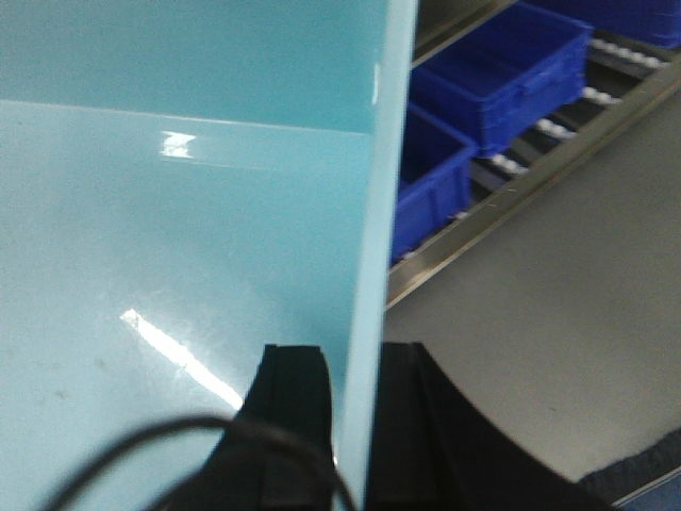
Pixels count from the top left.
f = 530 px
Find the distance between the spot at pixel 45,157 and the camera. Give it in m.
Around 0.214 m.
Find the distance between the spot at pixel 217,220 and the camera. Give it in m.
Around 0.204 m.
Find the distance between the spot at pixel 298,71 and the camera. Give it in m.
Around 0.205 m.
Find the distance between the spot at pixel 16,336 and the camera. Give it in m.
Around 0.194 m.
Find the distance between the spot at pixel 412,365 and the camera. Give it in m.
Around 0.099 m.
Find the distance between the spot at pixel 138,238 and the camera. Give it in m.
Around 0.202 m.
